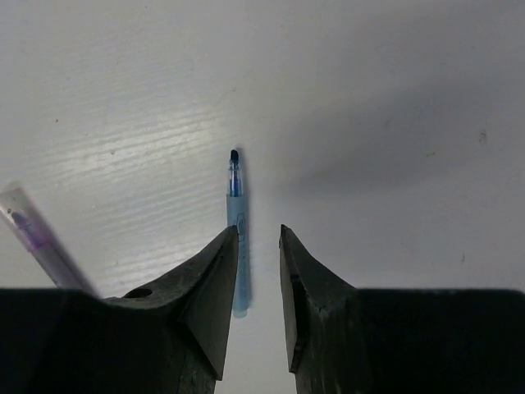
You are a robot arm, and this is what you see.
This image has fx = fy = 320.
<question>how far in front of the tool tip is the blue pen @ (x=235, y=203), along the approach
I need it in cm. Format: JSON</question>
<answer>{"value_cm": 3.4}</answer>
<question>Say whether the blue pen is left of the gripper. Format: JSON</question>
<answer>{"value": true}</answer>
